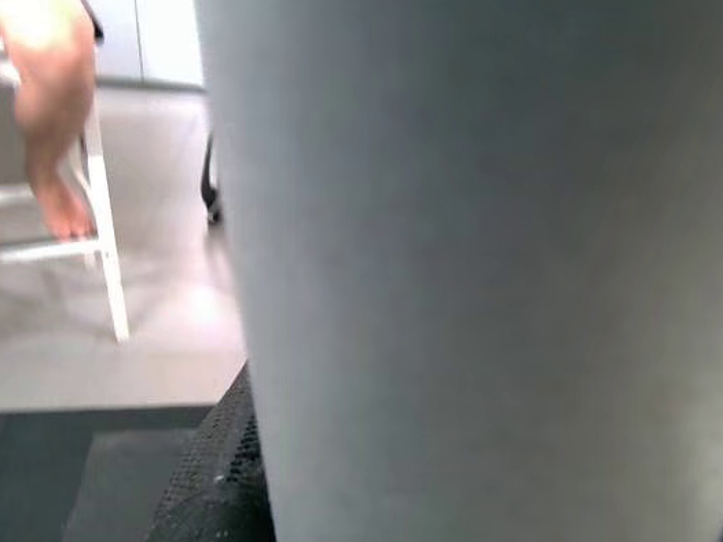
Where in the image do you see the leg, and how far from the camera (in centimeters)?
(499, 249), 4.5 centimeters

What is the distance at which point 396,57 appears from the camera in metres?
0.04

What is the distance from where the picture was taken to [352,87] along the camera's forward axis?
1.67 inches

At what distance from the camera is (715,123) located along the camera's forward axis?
40 mm

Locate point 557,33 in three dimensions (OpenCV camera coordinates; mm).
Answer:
(14, -17, 38)

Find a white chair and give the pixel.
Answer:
(106, 220)

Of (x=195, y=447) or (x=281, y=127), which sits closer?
(x=281, y=127)

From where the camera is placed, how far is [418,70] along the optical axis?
0.04 meters

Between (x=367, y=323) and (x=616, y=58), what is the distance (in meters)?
0.03

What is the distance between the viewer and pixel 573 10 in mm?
38

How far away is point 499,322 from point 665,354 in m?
0.01

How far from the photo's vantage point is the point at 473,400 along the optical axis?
5.2 cm

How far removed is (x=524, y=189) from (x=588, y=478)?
0.03 metres

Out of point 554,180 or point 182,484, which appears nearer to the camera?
point 554,180

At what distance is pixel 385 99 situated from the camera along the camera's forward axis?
4.2cm

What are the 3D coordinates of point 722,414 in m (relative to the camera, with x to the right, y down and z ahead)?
(0.035, 0.014, 0.053)

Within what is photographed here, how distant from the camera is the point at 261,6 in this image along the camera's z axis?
0.04m

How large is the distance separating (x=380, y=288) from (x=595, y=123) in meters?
0.02
